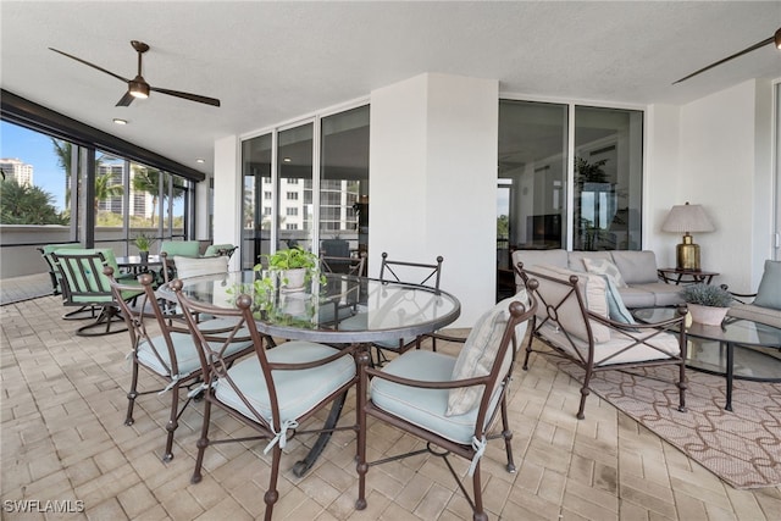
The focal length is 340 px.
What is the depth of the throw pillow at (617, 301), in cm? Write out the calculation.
Endpoints: (604, 275), (631, 324)
Physical size ≈ 34.5 cm
Size in pixels = √((631 − 604)² + (324 − 275)²) = 56 px
Depth = focal length × physical size ÷ size in pixels = 340 × 34.5 ÷ 56 = 209.5 cm
